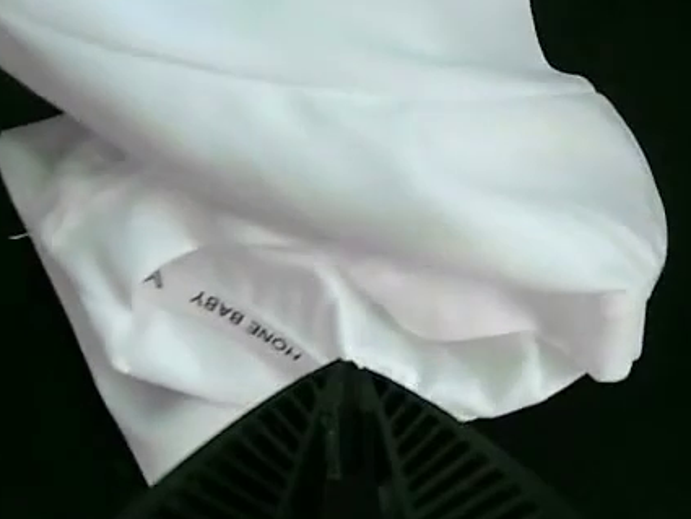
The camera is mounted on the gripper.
(1) Compute the depth of the point at 46,490 in camera coordinates. Report lengths in metres. No need to be exact.
Solution: I'd say 0.21 metres.
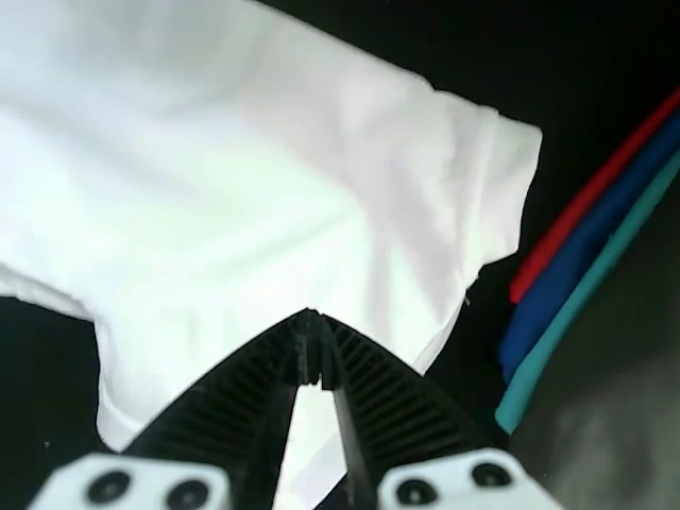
(2) Compute the depth of the point at 185,81 in camera coordinates. Report lengths in metres. No need to be exact.
Solution: I'd say 0.22 metres.
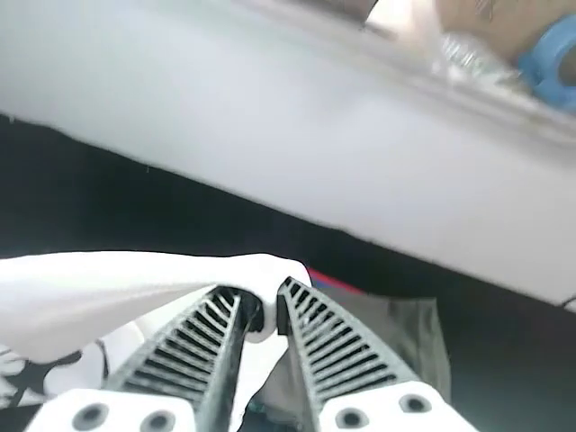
(3) Compute the depth of the point at 303,49 in camera coordinates. Report lengths in metres. No need to be exact.
Solution: I'd say 0.45 metres.
